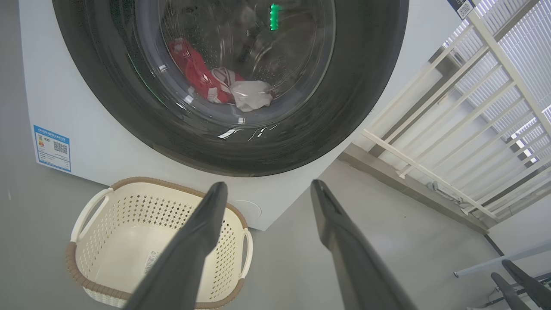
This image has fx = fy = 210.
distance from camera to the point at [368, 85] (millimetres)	342
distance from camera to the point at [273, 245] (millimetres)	698
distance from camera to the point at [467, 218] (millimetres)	2177
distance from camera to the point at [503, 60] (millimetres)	1212
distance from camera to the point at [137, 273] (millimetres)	442
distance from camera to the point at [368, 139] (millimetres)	1790
